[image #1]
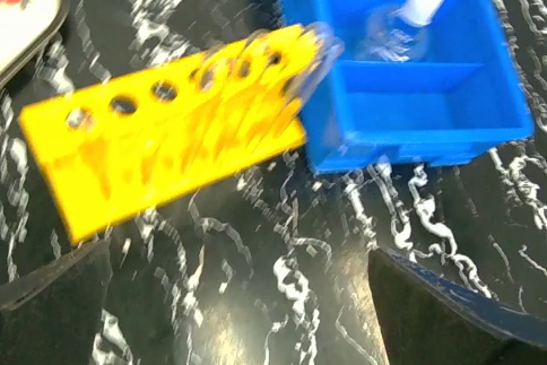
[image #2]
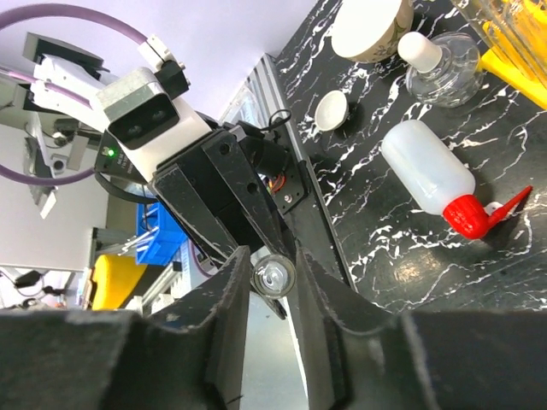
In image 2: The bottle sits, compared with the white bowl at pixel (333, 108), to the right in the photo.
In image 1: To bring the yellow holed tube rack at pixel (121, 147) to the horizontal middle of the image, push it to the right.
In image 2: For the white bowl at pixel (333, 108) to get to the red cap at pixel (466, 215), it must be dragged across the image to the right.
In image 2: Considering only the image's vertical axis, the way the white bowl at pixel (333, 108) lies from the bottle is up.
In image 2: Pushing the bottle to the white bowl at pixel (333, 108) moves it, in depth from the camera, farther
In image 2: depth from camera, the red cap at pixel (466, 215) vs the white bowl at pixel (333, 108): closer
